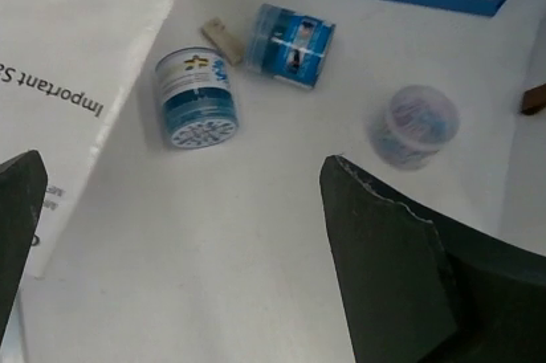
Based on this wrist cam shot, is the small blue box @ (x=294, y=44) left of where the TCP is now?
A) Yes B) No
-> B) No
What's the along-axis gap between the gripper tips and the small blue box @ (x=294, y=44)?
A) 6.2 cm B) 12.5 cm C) 50.6 cm D) 25.1 cm
-> D) 25.1 cm
How far are you from the blue jar @ (x=199, y=98)? Measure from the fingertips.
A) 58.1 cm B) 28.8 cm
-> B) 28.8 cm
